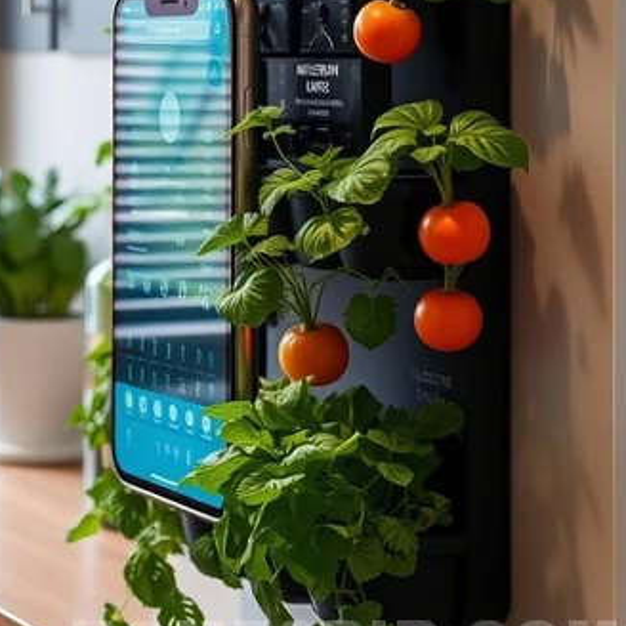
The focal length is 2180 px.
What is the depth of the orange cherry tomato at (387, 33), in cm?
151.5
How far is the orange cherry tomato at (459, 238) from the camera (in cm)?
150.1
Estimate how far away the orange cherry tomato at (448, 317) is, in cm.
151.0
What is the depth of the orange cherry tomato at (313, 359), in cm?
159.9
